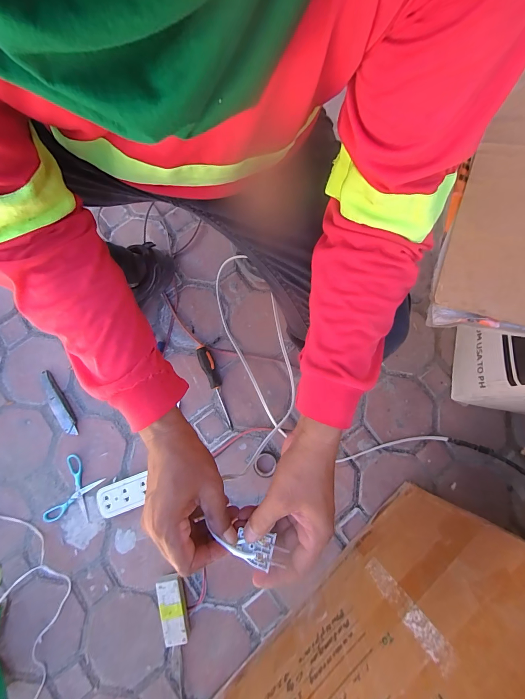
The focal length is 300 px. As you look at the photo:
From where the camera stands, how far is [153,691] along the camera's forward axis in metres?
0.558

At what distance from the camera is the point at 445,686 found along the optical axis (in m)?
0.288

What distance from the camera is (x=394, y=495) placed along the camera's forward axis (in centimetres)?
61.6

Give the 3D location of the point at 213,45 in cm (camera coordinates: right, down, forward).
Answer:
(-2.0, -12.4, 12.3)

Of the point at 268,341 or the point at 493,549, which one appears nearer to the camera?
the point at 493,549

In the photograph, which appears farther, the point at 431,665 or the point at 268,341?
the point at 268,341

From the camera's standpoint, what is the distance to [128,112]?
5.58 inches

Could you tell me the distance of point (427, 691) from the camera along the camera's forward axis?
0.293 meters

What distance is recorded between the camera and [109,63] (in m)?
0.135

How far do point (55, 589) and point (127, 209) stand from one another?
841mm

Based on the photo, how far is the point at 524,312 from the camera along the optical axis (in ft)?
0.888

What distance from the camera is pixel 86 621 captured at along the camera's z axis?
22.97 inches

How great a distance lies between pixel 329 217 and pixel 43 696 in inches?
36.68

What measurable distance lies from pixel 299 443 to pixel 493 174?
0.326 metres

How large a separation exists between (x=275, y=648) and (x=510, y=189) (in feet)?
2.426

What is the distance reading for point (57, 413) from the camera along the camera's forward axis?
648 mm

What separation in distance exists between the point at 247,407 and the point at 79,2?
1.985ft

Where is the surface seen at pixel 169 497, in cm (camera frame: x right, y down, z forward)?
(-8.0, 12.7, 26.1)

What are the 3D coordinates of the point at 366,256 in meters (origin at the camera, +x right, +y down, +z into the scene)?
(0.097, -0.087, 0.283)

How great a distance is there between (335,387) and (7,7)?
0.924 feet

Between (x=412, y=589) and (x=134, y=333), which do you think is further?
(x=412, y=589)

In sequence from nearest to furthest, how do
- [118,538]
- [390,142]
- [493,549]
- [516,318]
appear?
[390,142] < [516,318] < [493,549] < [118,538]

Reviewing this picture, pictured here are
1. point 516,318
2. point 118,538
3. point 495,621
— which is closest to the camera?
point 516,318
